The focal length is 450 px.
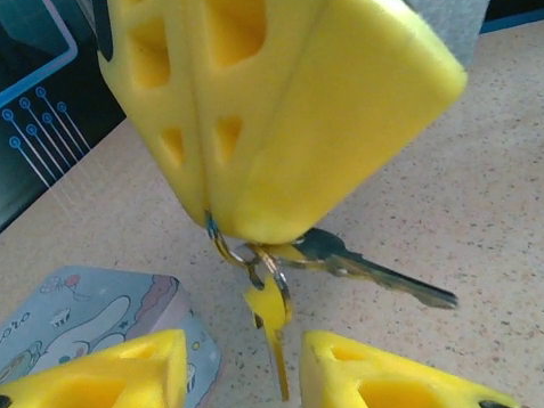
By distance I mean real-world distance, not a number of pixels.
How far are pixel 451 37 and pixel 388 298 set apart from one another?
253 mm

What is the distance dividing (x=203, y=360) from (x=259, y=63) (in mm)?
253

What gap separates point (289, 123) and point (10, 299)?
1.652ft

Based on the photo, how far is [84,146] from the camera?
2.512 feet

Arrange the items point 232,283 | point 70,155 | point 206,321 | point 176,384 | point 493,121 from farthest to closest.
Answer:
1. point 70,155
2. point 493,121
3. point 232,283
4. point 206,321
5. point 176,384

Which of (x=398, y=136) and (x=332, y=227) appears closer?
(x=398, y=136)

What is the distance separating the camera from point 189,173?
6.4cm

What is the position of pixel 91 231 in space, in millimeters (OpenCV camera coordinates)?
(-214, 33, 511)

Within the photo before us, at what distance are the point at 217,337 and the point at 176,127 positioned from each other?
0.274m

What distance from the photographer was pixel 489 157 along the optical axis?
0.369m

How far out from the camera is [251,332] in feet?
1.016

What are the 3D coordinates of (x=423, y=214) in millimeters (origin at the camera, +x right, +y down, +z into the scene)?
(113, 8, 343)

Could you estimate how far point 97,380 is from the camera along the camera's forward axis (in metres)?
0.069

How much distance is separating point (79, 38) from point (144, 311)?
2.258 ft

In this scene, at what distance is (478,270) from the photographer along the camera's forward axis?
28.7cm

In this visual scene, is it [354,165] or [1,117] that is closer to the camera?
[354,165]

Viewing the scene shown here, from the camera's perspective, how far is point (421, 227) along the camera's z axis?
33.3 centimetres

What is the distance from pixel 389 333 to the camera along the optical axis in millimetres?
273

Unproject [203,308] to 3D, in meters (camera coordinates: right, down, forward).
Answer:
(-0.054, 0.081, 0.344)

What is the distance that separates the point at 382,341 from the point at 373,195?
145 mm

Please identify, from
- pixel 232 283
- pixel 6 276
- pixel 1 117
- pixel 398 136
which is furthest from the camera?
pixel 1 117

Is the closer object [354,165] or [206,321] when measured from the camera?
[354,165]

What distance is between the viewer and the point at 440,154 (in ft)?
1.295
